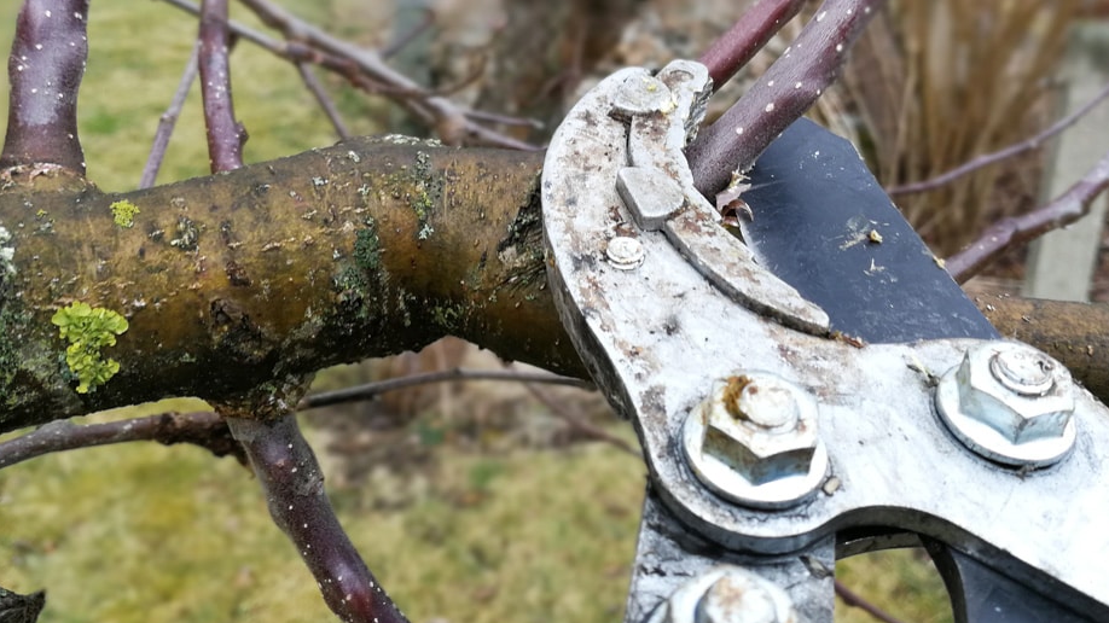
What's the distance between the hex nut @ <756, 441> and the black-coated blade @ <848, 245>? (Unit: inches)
1.6 inches
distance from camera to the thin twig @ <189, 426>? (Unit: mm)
209 millimeters
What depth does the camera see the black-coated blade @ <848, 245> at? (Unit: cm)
17.2 centimeters
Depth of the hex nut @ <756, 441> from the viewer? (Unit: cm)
14.0 centimeters
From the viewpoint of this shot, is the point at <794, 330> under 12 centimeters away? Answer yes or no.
no
